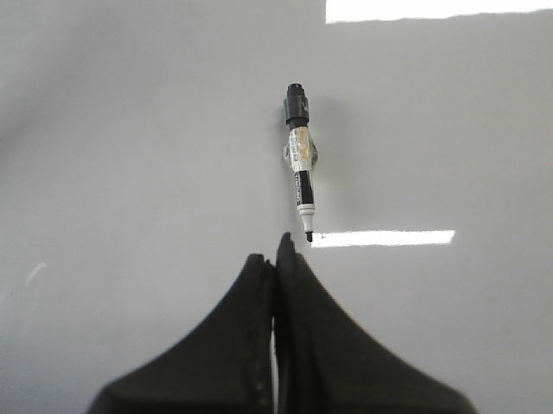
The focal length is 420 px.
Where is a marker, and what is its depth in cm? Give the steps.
Position in the image: (300, 151)
Endpoints: (301, 85), (301, 219)
Span in pixels = 219 - 85 = 134 px
Physical span ≈ 11.6 cm
Distance from the camera = focal length * physical span / span in pixels = 420 * 11.6 / 134 = 36.4 cm
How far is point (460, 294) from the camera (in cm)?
35.4
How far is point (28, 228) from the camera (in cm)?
37.5
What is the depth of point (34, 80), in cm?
40.2
